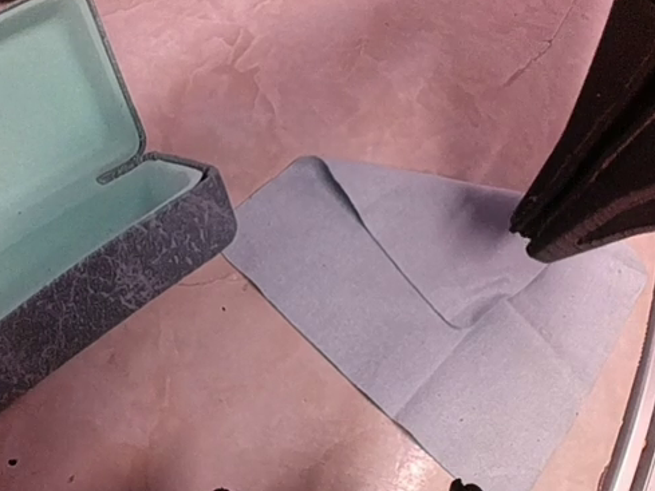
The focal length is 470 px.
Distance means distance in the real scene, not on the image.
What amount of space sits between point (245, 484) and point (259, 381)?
3.1 centimetres

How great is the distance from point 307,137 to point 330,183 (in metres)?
0.022

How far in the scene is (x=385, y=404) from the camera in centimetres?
14.1

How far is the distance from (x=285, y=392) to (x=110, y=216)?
76 millimetres

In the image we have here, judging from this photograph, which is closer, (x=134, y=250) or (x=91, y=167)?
(x=134, y=250)

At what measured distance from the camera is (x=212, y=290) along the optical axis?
0.145 m

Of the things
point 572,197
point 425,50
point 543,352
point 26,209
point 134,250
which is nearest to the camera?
point 134,250

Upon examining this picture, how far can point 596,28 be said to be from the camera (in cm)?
26.6

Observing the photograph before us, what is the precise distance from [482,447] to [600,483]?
0.056 meters

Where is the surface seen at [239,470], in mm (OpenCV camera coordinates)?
(-26, 65, 124)

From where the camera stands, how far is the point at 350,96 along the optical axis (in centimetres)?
18.8

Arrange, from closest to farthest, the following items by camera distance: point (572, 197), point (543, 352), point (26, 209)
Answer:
point (572, 197), point (26, 209), point (543, 352)

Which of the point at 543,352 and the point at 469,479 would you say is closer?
the point at 469,479

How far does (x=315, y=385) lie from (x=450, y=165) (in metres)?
0.102

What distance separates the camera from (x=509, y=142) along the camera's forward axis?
0.197 meters

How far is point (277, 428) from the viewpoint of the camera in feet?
0.432

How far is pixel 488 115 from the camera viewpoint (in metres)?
0.201

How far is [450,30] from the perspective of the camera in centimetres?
22.2

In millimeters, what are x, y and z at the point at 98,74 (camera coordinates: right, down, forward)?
(-74, -56, 135)

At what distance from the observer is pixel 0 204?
0.434 ft

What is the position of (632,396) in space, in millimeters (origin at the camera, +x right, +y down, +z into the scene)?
(125, 60, 159)

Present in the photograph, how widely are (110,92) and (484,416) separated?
16.3 centimetres

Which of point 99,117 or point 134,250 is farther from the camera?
point 99,117
